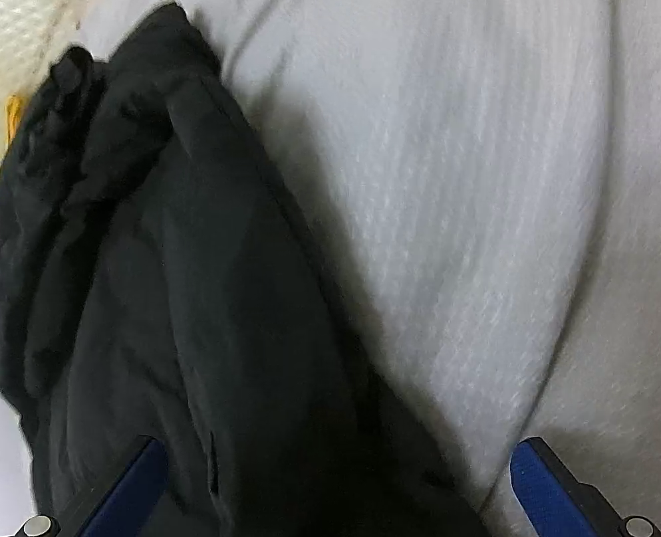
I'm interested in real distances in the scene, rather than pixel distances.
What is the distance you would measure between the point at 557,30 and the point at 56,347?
43.1 centimetres

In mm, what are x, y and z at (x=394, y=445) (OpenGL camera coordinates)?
(23, -62, -134)

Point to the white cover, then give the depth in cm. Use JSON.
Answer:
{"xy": [572, 177], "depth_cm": 12.4}

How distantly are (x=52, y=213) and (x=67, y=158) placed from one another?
42 millimetres

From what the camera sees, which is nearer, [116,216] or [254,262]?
[254,262]

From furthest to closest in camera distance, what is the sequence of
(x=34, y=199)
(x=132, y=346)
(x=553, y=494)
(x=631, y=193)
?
1. (x=34, y=199)
2. (x=132, y=346)
3. (x=631, y=193)
4. (x=553, y=494)

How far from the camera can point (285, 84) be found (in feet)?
0.762

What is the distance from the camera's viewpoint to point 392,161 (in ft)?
0.526

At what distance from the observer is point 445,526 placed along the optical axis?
11.1 centimetres

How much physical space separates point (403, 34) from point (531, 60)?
0.198ft

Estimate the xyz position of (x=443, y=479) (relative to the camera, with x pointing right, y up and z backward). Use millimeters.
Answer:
(41, -74, -127)

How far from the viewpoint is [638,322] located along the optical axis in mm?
103

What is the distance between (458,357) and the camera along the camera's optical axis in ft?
0.457

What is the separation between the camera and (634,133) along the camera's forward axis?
0.362ft

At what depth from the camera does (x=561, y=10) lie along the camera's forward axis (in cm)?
13.0

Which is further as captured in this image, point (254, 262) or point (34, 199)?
point (34, 199)

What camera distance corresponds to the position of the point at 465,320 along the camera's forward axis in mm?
140

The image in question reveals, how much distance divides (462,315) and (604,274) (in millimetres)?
53
